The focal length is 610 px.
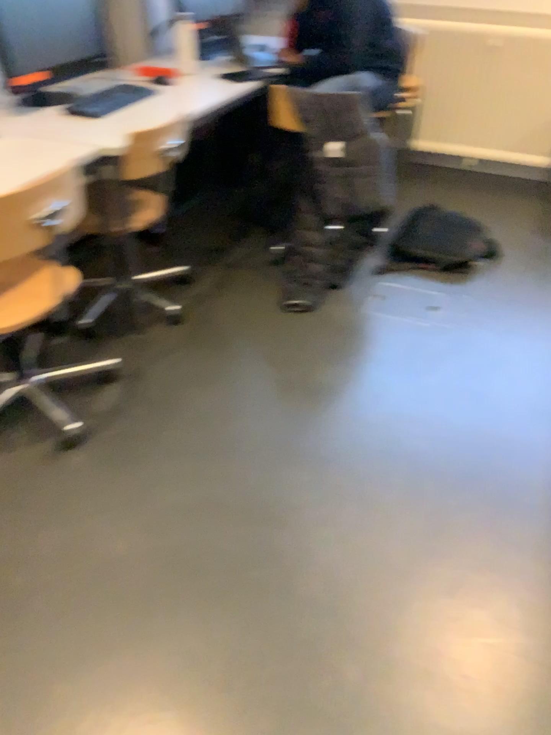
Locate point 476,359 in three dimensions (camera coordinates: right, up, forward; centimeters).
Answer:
(77, 0, 234)

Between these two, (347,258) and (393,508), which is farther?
(347,258)

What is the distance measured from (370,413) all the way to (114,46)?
91.5 inches

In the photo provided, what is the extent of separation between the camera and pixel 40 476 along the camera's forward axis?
6.01 feet

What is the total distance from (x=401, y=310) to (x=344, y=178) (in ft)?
1.99

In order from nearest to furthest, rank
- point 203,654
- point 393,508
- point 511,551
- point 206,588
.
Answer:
1. point 203,654
2. point 206,588
3. point 511,551
4. point 393,508

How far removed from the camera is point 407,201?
372cm

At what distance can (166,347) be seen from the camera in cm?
238

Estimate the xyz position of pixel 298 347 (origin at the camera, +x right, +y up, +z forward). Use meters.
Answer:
(0.09, 0.05, 2.40)

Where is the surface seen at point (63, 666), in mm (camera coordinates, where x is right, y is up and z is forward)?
(-471, -683, 1370)

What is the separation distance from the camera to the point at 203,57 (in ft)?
11.8

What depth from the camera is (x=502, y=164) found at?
389 centimetres

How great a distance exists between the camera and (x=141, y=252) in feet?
8.54

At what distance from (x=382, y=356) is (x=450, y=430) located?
0.45 meters

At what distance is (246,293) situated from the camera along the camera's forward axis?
2727mm

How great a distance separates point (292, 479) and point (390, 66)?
2.17 m

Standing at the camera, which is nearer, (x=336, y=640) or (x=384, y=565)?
(x=336, y=640)

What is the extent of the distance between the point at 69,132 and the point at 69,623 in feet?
5.38

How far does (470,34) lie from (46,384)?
10.3 ft

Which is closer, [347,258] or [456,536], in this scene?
[456,536]

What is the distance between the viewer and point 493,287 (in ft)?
9.11

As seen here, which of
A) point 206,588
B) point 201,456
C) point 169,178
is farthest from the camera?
point 169,178

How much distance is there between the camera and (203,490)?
70.7 inches
